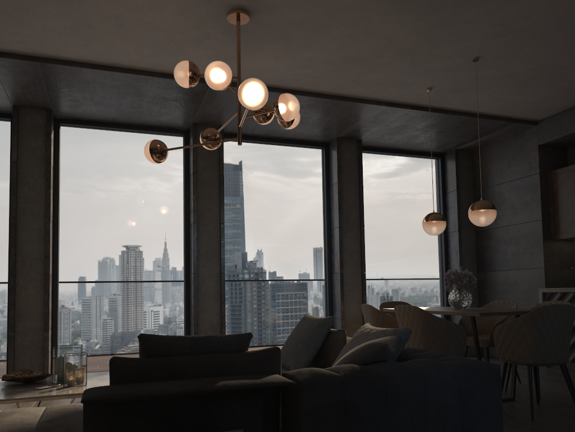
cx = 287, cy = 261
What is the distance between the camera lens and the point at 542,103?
5.67 meters

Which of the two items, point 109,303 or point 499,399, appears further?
point 109,303

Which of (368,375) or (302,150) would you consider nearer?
(368,375)

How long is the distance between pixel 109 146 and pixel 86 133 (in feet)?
0.94

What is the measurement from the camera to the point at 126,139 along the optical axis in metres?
5.97

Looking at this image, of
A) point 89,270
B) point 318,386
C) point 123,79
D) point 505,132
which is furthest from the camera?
point 505,132

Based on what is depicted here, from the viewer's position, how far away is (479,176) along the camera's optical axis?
724cm

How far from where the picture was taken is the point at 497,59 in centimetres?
457

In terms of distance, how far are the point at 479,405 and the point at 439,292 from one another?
5.12 metres

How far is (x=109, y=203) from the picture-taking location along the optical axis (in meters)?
5.86

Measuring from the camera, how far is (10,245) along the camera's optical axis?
5.21 m

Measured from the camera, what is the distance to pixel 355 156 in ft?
22.0

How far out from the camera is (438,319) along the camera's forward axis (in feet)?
12.9

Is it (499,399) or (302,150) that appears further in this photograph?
(302,150)

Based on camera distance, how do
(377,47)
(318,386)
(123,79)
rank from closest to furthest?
(318,386)
(377,47)
(123,79)

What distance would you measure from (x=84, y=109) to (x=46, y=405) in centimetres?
314

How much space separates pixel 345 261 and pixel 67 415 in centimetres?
463

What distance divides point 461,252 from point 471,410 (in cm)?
511

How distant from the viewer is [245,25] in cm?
391

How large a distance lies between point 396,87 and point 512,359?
116 inches

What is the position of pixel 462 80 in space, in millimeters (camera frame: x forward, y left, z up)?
(5009, -1772, 1823)

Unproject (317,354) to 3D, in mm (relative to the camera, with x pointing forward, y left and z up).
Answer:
(3728, -226, -695)

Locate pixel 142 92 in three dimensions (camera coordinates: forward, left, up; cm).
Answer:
(503, 147, 171)
